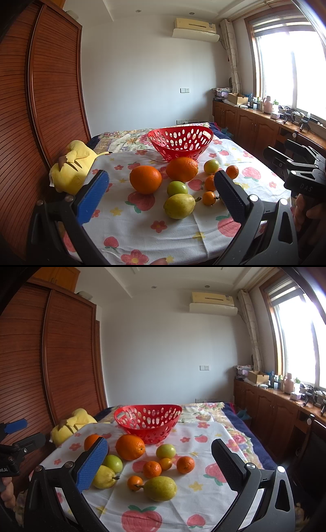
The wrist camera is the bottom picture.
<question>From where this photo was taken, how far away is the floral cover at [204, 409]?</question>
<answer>The distance between the lens and the floral cover at [204, 409] is 1.36 metres.</answer>
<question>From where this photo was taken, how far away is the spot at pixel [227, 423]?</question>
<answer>The distance between the lens and the spot at pixel [227, 423] is 1.03 metres.</answer>
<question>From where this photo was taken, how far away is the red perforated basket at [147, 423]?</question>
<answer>The distance between the lens and the red perforated basket at [147, 423] is 0.54 metres.</answer>
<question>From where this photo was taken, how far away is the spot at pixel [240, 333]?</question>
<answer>The distance between the lens and the spot at pixel [240, 333] is 1.73 metres.</answer>
